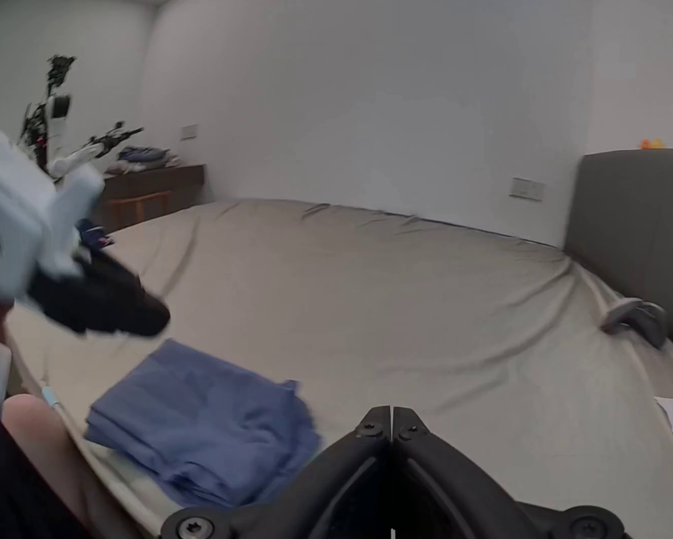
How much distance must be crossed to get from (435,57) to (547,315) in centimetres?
131.3

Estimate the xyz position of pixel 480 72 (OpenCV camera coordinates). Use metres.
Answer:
(0.637, -0.977, 1.056)

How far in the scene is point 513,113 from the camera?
1061mm

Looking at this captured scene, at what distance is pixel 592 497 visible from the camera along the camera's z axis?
5.34 inches

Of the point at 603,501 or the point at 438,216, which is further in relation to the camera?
the point at 438,216

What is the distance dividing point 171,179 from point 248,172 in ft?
1.64

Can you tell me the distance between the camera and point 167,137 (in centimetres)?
186.9

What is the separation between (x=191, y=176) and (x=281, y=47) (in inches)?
38.68

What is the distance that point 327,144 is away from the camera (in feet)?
4.81

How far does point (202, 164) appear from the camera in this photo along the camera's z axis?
5.958 ft

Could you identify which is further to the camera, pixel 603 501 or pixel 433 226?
pixel 433 226

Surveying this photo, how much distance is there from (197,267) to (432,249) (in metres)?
0.70

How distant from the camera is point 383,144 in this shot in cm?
136.0

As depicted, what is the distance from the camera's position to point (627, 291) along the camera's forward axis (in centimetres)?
54.3

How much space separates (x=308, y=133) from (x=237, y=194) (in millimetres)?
618

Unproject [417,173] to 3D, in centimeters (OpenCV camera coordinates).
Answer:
(38.7, -48.5, 134.2)

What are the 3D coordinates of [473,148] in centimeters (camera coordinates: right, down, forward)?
(63.4, -60.1, 119.5)

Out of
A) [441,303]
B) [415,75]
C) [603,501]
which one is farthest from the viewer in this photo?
[415,75]

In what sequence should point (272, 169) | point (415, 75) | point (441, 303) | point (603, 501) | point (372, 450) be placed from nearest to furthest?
point (372, 450)
point (603, 501)
point (441, 303)
point (415, 75)
point (272, 169)

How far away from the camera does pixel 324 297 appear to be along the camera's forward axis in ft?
1.84

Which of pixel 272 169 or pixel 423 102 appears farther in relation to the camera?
pixel 272 169

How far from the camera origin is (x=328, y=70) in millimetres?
1325

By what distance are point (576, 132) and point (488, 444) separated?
1493mm
